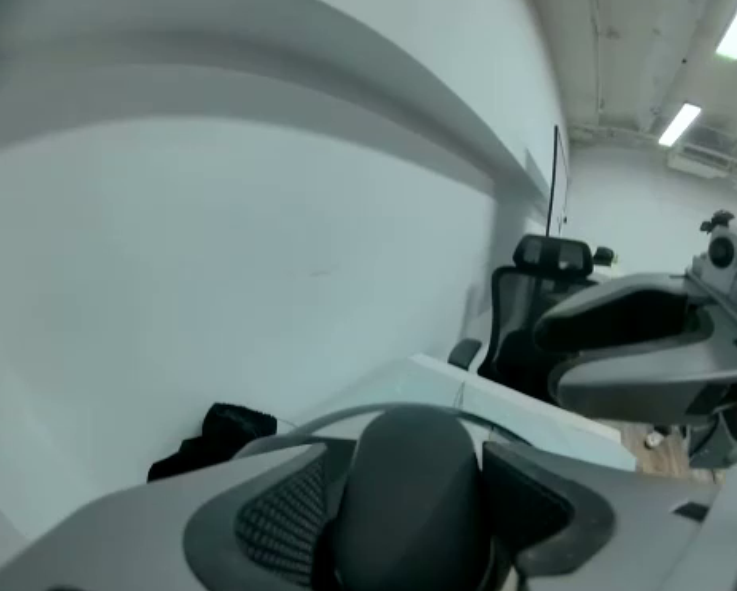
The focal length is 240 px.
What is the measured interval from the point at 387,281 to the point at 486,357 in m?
0.701

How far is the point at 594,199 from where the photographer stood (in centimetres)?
307.6

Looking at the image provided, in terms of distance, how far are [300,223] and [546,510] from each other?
0.512m

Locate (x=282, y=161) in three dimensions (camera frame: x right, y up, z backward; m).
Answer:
(-0.162, 0.247, -0.421)

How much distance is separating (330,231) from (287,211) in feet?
0.347

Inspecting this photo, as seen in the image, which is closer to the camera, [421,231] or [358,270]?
[358,270]

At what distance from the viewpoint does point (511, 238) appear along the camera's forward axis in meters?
1.518

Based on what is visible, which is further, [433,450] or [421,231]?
[421,231]

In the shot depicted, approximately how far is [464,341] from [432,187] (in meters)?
0.580

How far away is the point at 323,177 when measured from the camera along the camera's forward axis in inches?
19.24

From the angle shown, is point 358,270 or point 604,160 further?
point 604,160

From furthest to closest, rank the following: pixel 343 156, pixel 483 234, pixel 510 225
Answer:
pixel 510 225
pixel 483 234
pixel 343 156

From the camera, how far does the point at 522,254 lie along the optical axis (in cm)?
94.8

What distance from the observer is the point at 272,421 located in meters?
0.454

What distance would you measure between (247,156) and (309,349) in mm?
396

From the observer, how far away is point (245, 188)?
0.388 m

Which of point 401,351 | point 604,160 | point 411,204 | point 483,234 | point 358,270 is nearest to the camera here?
point 358,270

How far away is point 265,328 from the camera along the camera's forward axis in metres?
0.452

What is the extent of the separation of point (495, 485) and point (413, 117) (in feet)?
2.697

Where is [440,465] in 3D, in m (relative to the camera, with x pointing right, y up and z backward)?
(0.023, -0.057, -0.065)

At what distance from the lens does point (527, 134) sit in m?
0.966

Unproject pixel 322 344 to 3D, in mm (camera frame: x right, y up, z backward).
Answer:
(-109, -114, -555)

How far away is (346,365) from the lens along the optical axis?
0.615 m
